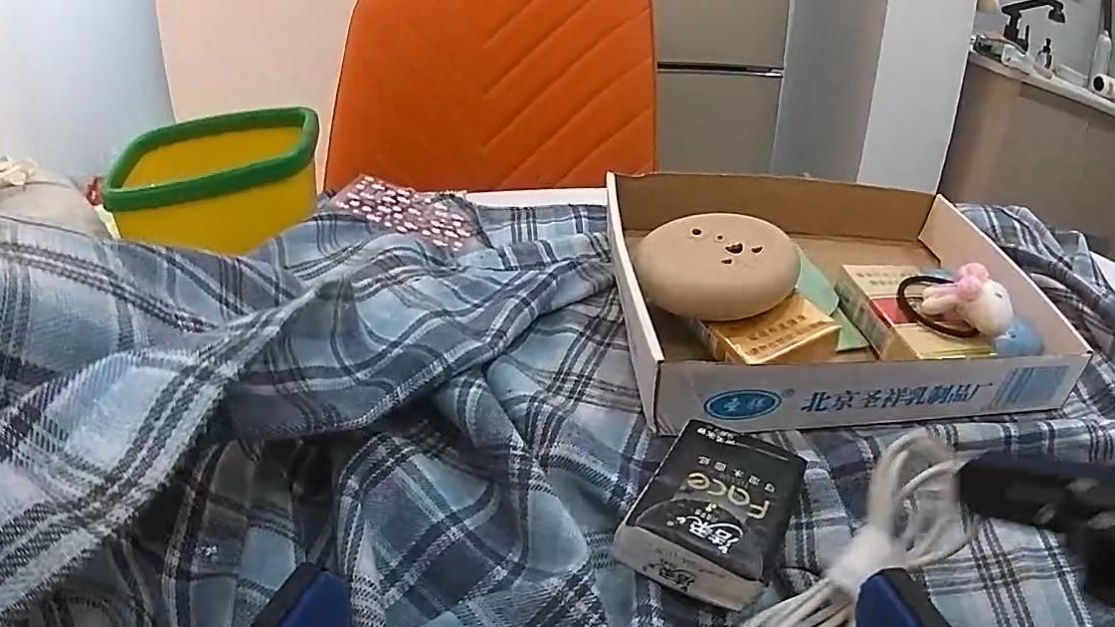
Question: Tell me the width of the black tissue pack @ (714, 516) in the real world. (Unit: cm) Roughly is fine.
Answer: 5 cm.

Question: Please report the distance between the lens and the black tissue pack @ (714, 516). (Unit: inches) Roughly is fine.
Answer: 7 in.

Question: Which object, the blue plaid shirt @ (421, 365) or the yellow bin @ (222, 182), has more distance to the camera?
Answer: The yellow bin.

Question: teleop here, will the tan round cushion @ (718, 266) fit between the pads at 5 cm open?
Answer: Nope.

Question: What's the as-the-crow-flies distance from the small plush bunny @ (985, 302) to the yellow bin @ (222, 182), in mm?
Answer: 398 mm.

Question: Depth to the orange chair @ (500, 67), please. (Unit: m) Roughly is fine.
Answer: 0.57 m.

